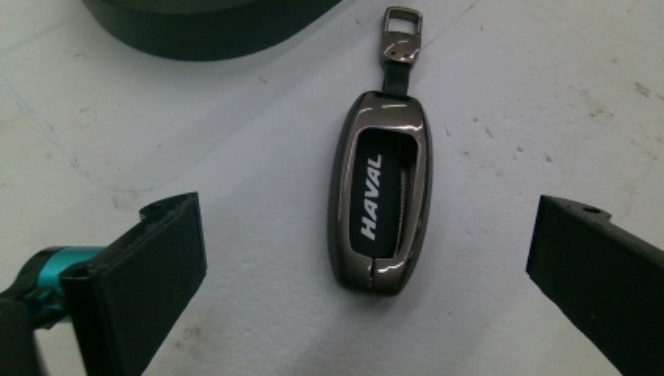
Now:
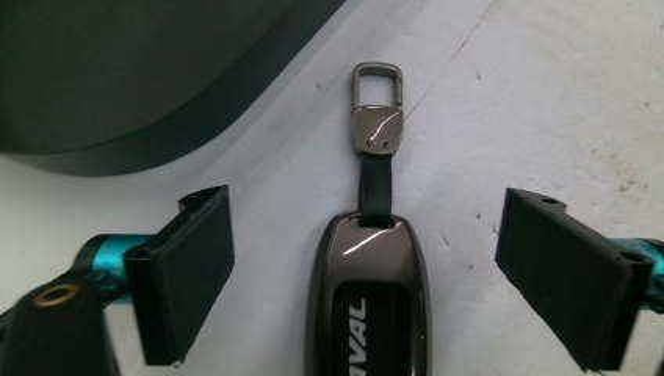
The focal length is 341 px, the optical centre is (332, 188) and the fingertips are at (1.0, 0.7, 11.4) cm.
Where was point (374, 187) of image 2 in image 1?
[394, 79]
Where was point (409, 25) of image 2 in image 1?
out of view
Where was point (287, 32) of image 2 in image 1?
out of view
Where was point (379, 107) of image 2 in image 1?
[402, 33]
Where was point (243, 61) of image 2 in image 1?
out of view
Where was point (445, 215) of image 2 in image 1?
[448, 115]
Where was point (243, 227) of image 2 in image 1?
[289, 106]
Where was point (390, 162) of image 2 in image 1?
[409, 73]
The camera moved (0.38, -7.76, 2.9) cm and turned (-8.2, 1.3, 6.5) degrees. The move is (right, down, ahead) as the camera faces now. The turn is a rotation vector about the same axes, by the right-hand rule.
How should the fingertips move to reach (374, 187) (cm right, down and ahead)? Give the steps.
Match in image 1: (394, 79)
Lens distortion: small
Corrected for the turn = (394, 79) rotated by (8.2, -1.3, -6.5) degrees = (373, 16)
Disparity in y = 16 - 187 = -171 px
Pixels from centre = 16 - 188 = -172 px
Depth = (focal length * move down - pixels from centre * move ahead) / disparity = (341 * (-7.76) - (-172) * 2.9) / (-171) = (-2646.16 - (-498.8)) / (-171) = -2147.36 / (-171) = 12.6 cm
Right of the camera = (x - centre x) * depth / focal length = (374 - 332) * 12.6 / 341 = 1.6 cm
Down from the camera = (y - centre y) * depth / focal length = (187 - 188) * 12.6 / 341 = 0.0 cm
From the fingertips = (right, down, depth) - fingertips = (1.6, 0.0, 12.6) - (1.0, 0.7, 11.4) = (0.6, -0.7, 1.2) cm
Would closing now pinch that exact spot? maybe
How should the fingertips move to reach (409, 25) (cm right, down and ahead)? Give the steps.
Match in image 1: out of view, so can't triangulate
Depth by eye ~ 15.6 cm
Right of the camera = (x - centre x) * depth / focal length = (409 - 332) * 15.6 / 341 = 3.5 cm
Down from the camera = (y - centre y) * depth / focal length = (25 - 188) * 15.6 / 341 = -7.5 cm
From the fingertips = (right, down, depth) - fingertips = (3.5, -7.5, 15.6) - (1.0, 0.7, 11.4) = (2.5, -8.2, 4.2) cm
Would closing now pinch that exact spot? no
